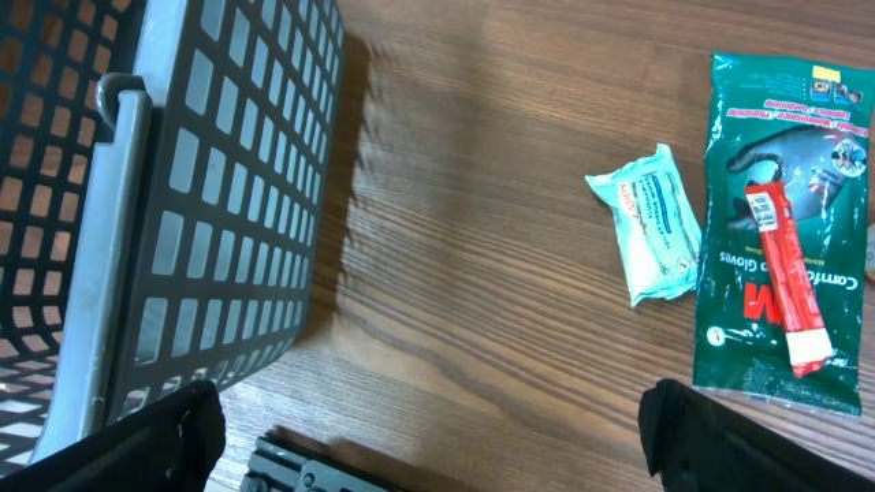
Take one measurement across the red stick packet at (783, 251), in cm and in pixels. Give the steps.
True span ≈ 15.2 cm
Opposite edges: (765, 184), (815, 370)
Span in pixels = √((815 − 765)² + (370 − 184)²) = 193 px
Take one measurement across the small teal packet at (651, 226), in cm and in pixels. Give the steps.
True span ≈ 11.5 cm
Opposite edges: (628, 164), (677, 296)
Span in pixels = √((677 − 628)² + (296 − 164)²) = 141 px
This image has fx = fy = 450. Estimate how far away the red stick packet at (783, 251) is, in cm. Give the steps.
Distance from the camera = focal length × true span ÷ span in pixels = 450 × 15.2 ÷ 193 = 35.4 cm
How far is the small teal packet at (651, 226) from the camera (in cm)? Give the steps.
Distance from the camera = focal length × true span ÷ span in pixels = 450 × 11.5 ÷ 141 = 36.7 cm
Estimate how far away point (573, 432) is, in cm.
37.6
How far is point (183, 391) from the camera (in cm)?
8.4
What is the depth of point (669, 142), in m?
0.404
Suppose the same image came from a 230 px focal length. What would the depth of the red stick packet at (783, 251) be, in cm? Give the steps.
Distance from the camera = focal length × true span ÷ span in pixels = 230 × 15.2 ÷ 193 = 18.1 cm
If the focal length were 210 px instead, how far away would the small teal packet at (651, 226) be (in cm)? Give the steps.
Distance from the camera = focal length × true span ÷ span in pixels = 210 × 11.5 ÷ 141 = 17.1 cm
